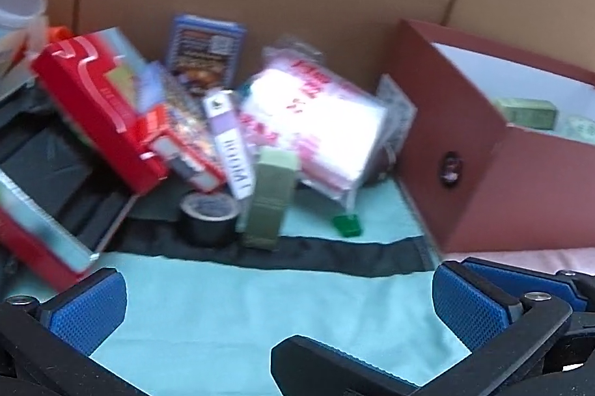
Query: In a left-to-right scan of the image, is the blue card pack met before or after the midpoint?
Result: before
Query: Suppose the planner mirrors the frame horizontally. Which side, right or left, holds the green carton near (525, 110)?
Result: left
Query: Reading the photo as a north-up map, which of the blue card pack or the small green block near (347, 225) would you reach first when walking in from its northern edge?
Result: the blue card pack
